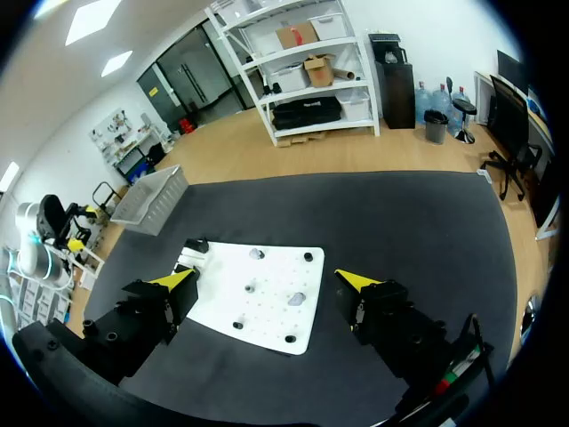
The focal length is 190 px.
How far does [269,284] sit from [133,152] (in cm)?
463.6

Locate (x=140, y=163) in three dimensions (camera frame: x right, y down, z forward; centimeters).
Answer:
(-285.7, -96.2, 327.1)

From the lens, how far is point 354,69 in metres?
1.452

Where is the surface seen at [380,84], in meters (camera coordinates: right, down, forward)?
(1.149, -1.307, 1.442)

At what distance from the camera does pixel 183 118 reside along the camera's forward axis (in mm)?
4048

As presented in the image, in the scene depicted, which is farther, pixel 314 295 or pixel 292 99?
pixel 292 99

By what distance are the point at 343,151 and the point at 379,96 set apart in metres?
0.913

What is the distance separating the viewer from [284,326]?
0.708 ft

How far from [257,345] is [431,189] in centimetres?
39.1

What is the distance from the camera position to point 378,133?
5.132 feet

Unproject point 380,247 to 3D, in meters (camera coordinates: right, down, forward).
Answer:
(0.159, 0.059, 0.241)

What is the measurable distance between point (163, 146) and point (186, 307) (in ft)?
16.366

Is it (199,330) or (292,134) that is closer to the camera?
(199,330)

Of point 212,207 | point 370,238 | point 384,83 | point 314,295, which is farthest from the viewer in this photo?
point 384,83

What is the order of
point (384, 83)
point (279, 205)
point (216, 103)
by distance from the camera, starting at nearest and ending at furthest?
point (279, 205)
point (384, 83)
point (216, 103)

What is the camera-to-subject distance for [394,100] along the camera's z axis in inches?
52.73

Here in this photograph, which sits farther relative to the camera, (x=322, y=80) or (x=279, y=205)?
(x=322, y=80)

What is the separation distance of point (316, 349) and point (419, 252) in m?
0.197

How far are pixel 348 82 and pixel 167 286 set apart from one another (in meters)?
1.809

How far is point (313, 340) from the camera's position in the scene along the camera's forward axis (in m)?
0.193

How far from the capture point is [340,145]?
1669 mm

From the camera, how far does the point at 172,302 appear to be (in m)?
0.073

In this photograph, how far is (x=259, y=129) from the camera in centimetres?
260.0
